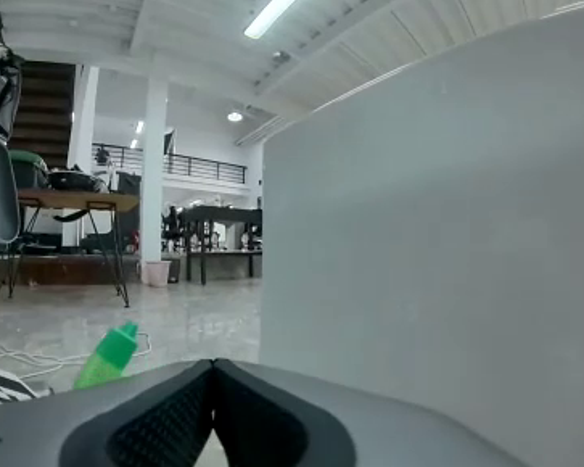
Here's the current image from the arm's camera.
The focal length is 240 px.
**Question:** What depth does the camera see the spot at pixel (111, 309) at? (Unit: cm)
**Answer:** around 118 centimetres

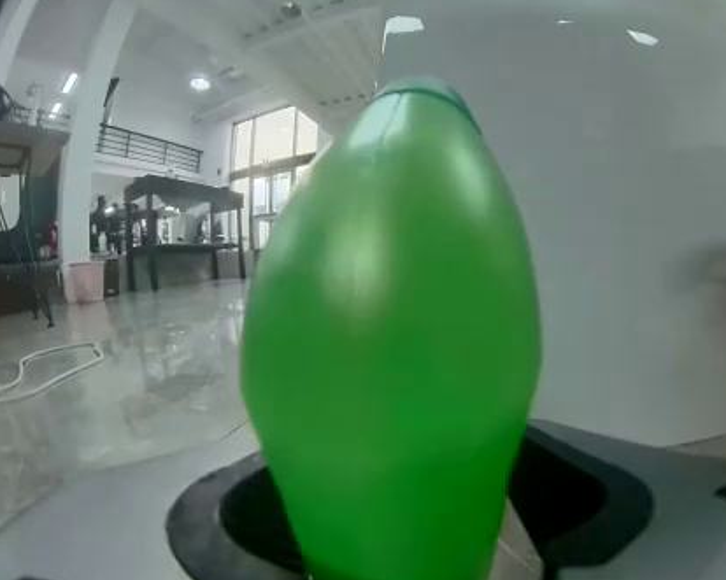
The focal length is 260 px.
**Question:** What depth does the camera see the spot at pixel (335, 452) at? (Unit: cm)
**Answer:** around 8 centimetres

